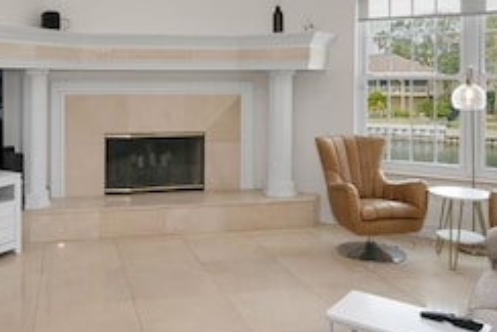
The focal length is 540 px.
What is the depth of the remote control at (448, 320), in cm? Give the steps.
Edges: (420, 311), (483, 328)
True size across the view ≈ 20.7 cm
Apparent size = √((483 − 420)² + (328 − 311)²) = 65 px
Depth = focal length × true size / apparent size = 540 × 20.7 / 65 = 172.0 cm
